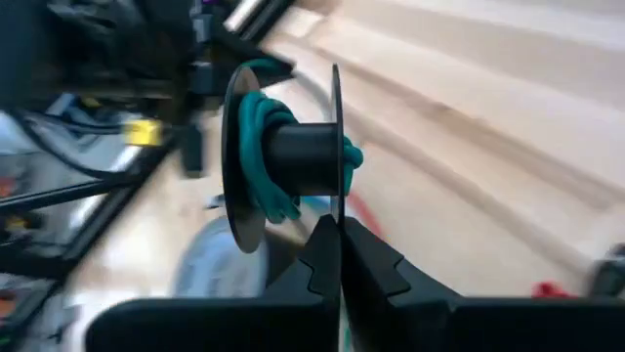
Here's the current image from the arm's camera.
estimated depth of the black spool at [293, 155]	111 mm
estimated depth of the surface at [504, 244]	203 mm
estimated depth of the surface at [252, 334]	35 mm
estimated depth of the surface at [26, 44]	147 mm
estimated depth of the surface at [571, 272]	178 mm
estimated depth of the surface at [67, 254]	571 mm
